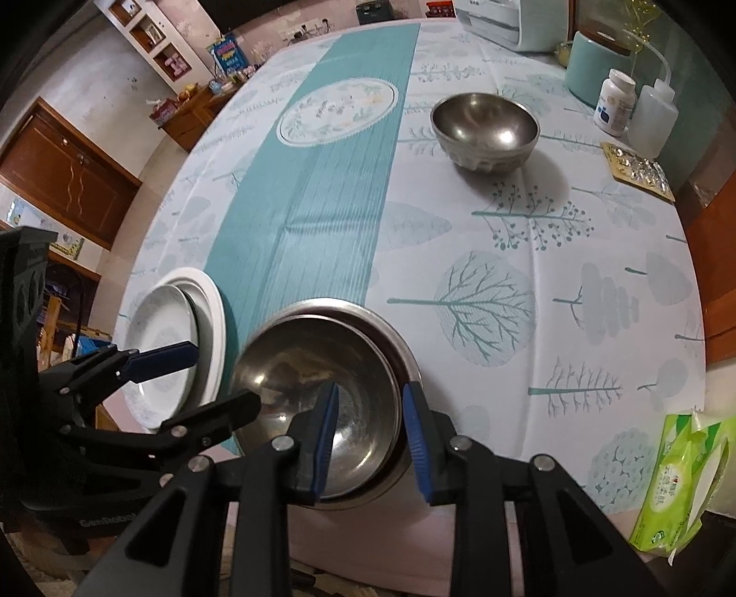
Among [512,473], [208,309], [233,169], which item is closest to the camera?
[512,473]

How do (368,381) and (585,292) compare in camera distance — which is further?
(585,292)

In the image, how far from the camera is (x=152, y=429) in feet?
0.759

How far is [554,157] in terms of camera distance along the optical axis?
0.806 feet

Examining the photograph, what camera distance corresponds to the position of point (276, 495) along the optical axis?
55mm

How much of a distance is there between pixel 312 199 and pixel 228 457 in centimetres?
29.8

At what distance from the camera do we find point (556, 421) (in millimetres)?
169

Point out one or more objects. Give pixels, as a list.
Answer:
- pill bottle [612, 104]
- squeeze bottle [651, 118]
- teal jar [600, 66]
- green tissue pack [683, 482]
- white appliance [499, 20]

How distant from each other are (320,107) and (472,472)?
0.502 metres

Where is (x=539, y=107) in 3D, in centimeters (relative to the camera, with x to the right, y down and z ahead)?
(24.1, -27.6, 27.8)

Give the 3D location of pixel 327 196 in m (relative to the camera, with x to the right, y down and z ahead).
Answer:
(-0.046, -0.115, 0.304)

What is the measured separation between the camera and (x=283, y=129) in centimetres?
39.0

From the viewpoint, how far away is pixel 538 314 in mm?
201

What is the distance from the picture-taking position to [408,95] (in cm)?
34.3

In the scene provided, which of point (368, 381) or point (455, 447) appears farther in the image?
point (368, 381)

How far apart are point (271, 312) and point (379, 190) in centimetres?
16.9

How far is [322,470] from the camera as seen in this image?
7.5cm

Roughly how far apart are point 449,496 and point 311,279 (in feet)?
0.769
